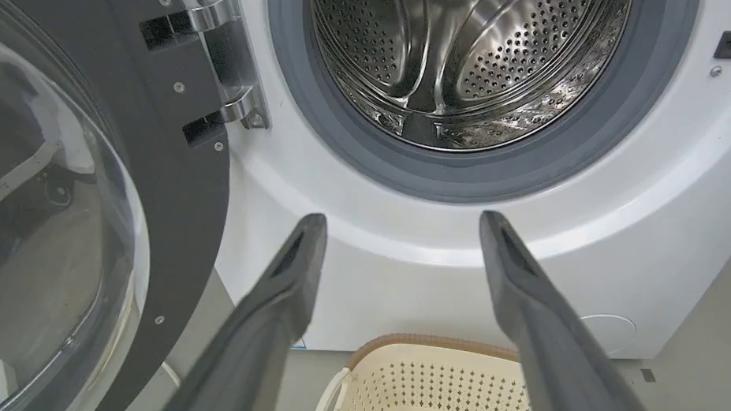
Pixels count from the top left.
- What is the depth value of the spot at x=258, y=20, in centimeters? Just the number.
= 32.7
- Estimate, in the real 3D scene, the distance from the spot at x=666, y=34 to the spot at x=258, y=20. Give it in centimeters. Just the number.
= 33.0
- Does the spot at x=665, y=320 fall at a range of less than 100 centimeters from the camera?
= yes
- Is the spot at x=730, y=237 set back farther from the camera than the spot at x=666, y=34?
= yes
- Let me know the depth of the spot at x=38, y=227. Give it in centimeters. Just the number.
= 27.9
- I want to know how far the spot at x=533, y=184 is from the camera. Give it in centimeters. Just the number.
= 37.7
